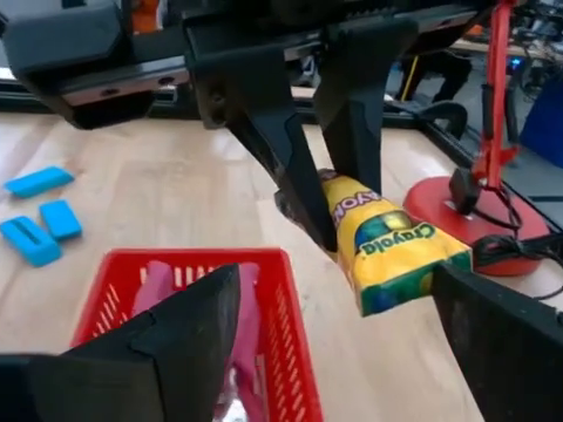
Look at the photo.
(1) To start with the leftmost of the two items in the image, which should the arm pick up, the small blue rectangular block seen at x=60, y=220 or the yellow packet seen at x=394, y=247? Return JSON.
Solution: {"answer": "the small blue rectangular block"}
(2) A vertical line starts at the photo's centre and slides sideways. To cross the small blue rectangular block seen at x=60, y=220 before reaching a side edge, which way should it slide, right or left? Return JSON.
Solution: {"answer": "left"}
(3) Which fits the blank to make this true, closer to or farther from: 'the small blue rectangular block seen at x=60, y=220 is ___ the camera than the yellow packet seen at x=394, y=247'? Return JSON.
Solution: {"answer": "farther from"}
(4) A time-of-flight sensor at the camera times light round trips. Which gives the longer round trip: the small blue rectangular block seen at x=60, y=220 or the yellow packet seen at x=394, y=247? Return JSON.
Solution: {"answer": "the small blue rectangular block"}
